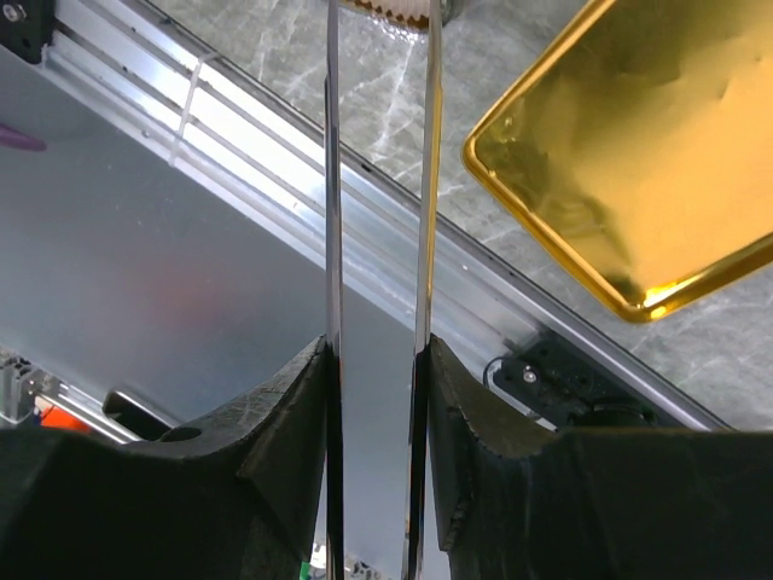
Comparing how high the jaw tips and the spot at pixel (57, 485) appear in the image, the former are higher.
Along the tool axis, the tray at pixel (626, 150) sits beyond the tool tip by 154 mm.
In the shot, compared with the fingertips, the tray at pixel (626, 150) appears higher.
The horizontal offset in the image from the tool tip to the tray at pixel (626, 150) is 137 mm right.
